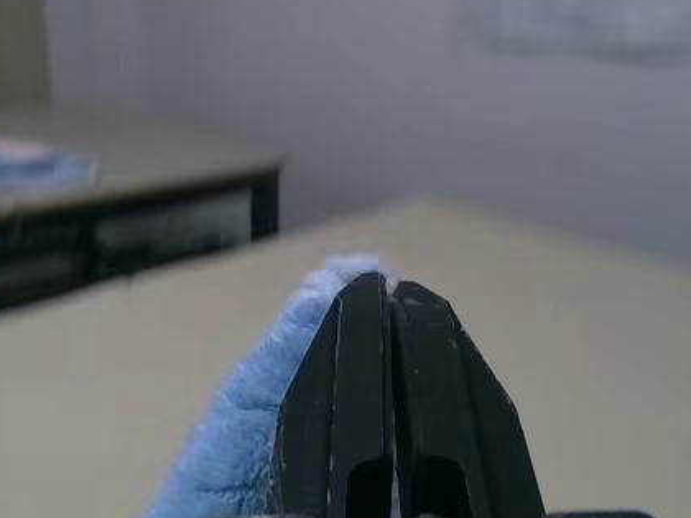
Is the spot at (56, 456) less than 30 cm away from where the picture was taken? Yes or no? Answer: no
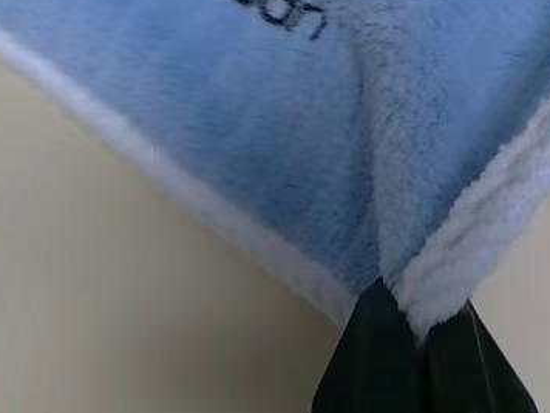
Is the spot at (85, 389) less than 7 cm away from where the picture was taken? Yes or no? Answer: no
